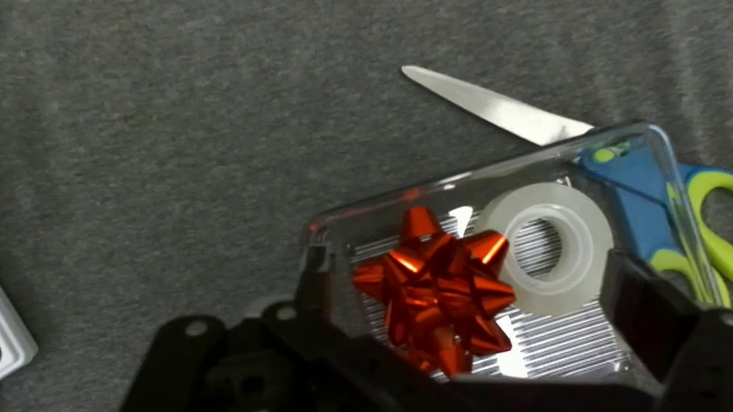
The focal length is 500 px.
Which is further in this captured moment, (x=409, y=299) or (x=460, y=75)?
(x=460, y=75)

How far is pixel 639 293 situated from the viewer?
0.453ft

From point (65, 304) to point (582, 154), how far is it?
0.752ft

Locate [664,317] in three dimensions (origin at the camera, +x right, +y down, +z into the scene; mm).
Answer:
(76, 28, 126)

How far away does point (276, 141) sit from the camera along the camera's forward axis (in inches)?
8.72

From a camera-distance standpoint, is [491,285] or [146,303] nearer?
[491,285]

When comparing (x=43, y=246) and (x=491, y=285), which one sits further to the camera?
(x=43, y=246)

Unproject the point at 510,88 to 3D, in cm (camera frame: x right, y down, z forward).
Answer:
(6.4, -5.3, 22.5)

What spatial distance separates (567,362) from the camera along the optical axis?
8.46 inches

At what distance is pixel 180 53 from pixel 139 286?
10.2 cm

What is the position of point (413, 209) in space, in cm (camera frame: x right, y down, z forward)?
(1.8, 0.1, 19.8)

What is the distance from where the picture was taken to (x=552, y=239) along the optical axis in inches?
8.15

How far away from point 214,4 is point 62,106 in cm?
7.9

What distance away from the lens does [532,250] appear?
0.685 ft

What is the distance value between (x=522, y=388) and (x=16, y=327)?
20.3cm

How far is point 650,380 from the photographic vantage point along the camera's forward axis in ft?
0.694

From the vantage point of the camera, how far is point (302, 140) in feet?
0.728

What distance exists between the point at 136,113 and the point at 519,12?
6.89 inches

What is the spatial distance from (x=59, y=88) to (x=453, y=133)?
0.564 ft

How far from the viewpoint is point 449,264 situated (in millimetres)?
185

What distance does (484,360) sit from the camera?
8.41 inches
